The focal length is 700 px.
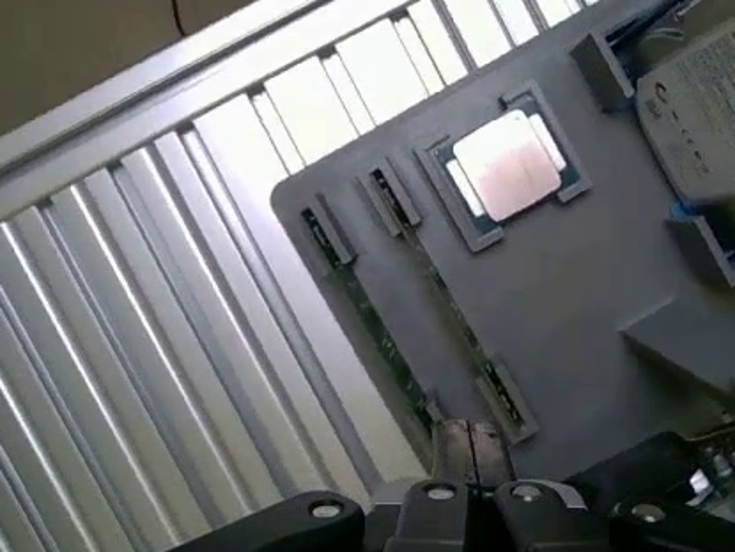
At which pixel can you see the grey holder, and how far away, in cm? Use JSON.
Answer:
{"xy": [588, 324], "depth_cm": 33.0}

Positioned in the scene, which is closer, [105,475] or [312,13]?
[312,13]

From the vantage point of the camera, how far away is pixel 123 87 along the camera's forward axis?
1.127 ft

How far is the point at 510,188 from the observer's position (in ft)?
1.033

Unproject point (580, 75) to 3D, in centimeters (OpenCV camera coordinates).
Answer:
(10.1, -9.6, 32.1)

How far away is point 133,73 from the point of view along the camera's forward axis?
1.123 ft

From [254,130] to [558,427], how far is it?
0.207m

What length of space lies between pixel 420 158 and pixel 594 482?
0.161 metres

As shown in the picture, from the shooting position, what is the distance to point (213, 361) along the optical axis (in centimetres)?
35.7

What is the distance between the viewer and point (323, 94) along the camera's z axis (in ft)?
1.114

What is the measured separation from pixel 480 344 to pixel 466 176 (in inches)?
3.18

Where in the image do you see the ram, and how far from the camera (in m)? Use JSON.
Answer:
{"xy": [378, 324], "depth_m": 0.331}

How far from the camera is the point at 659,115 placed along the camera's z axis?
0.290 meters

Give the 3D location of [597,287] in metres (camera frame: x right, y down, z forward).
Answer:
(0.110, 0.005, 0.329)

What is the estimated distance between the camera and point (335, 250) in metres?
0.315

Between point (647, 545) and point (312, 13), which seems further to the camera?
point (312, 13)

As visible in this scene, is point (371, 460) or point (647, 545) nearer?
point (647, 545)

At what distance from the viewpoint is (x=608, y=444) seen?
13.13 inches

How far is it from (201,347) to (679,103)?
0.247 metres
